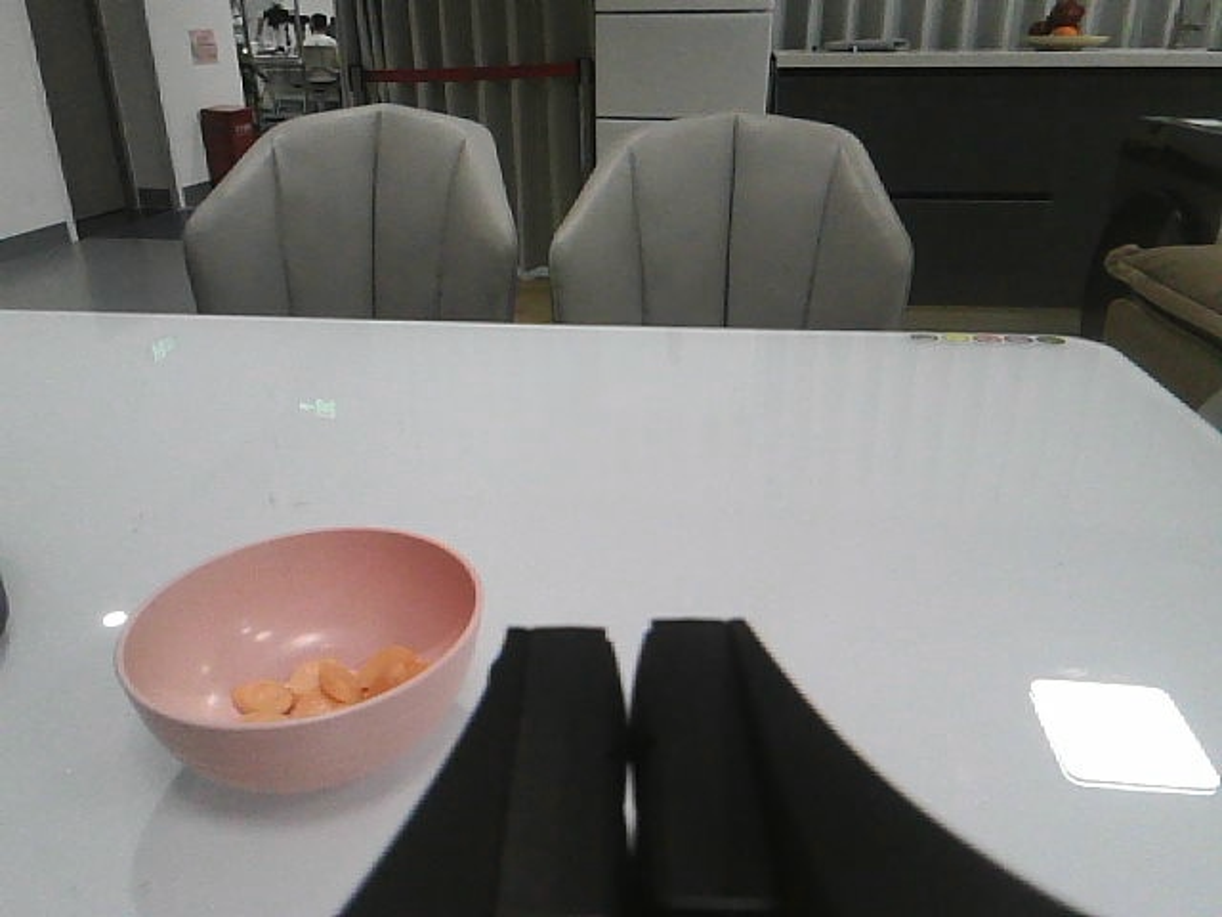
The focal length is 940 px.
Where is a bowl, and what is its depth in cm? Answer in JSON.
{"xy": [281, 602], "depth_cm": 41.0}
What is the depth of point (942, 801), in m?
0.354
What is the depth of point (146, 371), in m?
0.809
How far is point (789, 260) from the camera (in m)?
1.294
